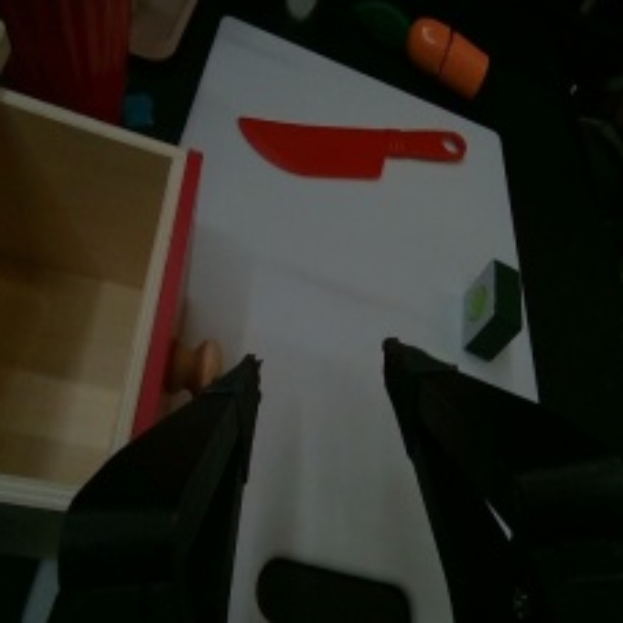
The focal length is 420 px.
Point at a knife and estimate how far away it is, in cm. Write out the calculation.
Location: (308, 152)
Opposite edges: (350, 176), (353, 126)
Apparent span = √((353 − 350)² + (176 − 126)²) = 50 px
True span ≈ 3.8 cm
Distance from the camera = focal length × true span ÷ apparent span = 420 × 3.8 ÷ 50 = 31.9 cm
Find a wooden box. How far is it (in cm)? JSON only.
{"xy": [75, 229], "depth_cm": 19.9}
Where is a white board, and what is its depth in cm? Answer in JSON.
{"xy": [308, 278], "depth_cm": 28.1}
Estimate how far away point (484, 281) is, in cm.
28.5
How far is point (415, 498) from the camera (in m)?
0.241
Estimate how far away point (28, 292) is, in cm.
21.7
